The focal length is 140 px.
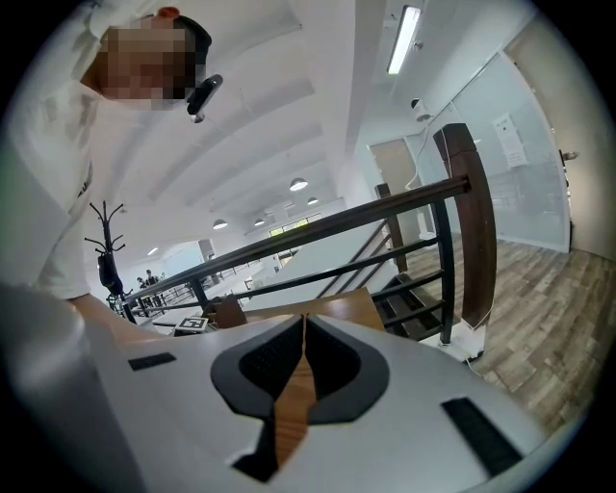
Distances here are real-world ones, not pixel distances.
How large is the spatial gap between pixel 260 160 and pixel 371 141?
3.246m

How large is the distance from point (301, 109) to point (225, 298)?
3.923 m

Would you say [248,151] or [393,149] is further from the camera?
[248,151]

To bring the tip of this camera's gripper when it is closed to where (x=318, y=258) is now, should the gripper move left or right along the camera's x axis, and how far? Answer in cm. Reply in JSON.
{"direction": "right", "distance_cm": 16.9}

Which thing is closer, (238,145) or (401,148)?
(401,148)

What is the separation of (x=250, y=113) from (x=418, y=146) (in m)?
3.662

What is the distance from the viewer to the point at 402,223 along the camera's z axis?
8.701 feet

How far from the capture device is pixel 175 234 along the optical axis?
3986 millimetres

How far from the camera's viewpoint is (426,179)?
7.994ft

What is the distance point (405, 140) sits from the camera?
2.405 meters

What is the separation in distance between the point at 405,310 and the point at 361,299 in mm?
1438

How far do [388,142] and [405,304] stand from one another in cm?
316.7

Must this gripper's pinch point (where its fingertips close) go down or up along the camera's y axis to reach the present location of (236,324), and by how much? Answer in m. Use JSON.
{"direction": "down", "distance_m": 0.278}

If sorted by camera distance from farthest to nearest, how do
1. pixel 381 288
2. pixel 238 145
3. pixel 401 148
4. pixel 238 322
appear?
pixel 238 145
pixel 401 148
pixel 381 288
pixel 238 322

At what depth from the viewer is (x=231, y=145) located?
3039 millimetres

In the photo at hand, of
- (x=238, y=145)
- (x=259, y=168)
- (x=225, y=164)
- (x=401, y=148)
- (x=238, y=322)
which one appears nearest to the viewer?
(x=238, y=322)

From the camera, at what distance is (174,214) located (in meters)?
3.972

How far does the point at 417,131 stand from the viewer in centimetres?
225.2

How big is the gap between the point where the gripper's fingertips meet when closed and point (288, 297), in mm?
1962

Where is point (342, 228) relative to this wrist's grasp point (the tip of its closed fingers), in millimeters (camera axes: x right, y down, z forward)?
(152, -116, 486)

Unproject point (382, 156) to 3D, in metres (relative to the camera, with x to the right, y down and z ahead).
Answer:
(1.606, -1.872, 2.625)

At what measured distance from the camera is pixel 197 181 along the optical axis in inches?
146.53

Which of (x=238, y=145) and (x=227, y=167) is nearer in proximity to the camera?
(x=238, y=145)

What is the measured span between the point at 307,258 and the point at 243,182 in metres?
4.351

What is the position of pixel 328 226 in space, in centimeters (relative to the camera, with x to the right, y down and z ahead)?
(8.7, -7.1, 59.0)

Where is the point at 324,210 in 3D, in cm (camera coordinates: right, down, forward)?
(81.8, -158.5, 671.9)

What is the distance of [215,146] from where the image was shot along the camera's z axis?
2.812 meters
